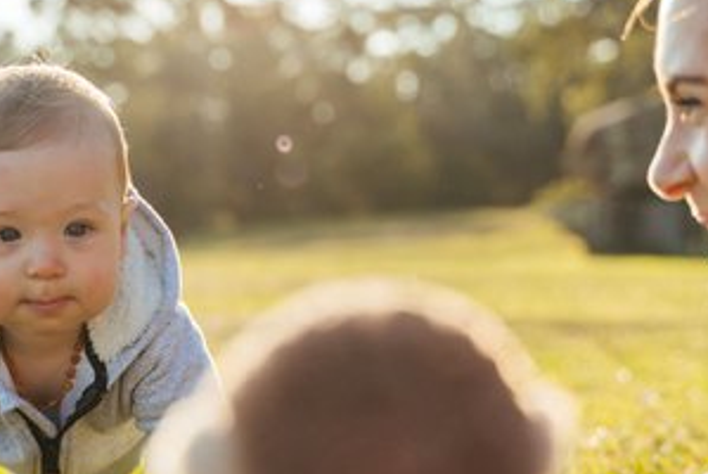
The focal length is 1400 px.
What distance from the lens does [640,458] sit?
15.7 feet

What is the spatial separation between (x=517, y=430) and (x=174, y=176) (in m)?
43.7

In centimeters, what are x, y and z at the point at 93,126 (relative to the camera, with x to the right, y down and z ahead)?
(-62, -26, 335)

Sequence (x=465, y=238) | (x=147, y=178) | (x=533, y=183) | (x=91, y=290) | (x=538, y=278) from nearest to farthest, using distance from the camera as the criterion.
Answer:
(x=91, y=290) → (x=538, y=278) → (x=465, y=238) → (x=147, y=178) → (x=533, y=183)

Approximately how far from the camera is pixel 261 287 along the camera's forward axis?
1656 cm

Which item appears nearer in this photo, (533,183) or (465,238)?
(465,238)

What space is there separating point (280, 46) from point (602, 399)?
47591 millimetres

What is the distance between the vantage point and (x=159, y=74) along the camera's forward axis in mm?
49602

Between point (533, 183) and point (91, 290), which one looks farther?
point (533, 183)

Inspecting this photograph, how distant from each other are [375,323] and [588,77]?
103 feet

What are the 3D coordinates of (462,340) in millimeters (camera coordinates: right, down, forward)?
(124, 117, 1585)

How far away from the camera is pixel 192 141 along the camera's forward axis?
1813 inches

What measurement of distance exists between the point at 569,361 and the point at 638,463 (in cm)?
411

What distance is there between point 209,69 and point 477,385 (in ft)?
162

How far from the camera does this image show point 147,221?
12.4 feet

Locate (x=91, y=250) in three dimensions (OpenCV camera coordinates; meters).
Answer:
(-0.63, 0.03, 3.34)

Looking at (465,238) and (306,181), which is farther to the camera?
(306,181)

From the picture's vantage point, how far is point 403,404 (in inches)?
59.9

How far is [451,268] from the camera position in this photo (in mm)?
20067

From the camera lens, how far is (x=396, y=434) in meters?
1.51

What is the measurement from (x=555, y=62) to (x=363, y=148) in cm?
1743

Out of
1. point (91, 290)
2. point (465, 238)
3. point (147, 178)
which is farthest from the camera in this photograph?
point (147, 178)

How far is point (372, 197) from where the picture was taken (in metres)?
48.1
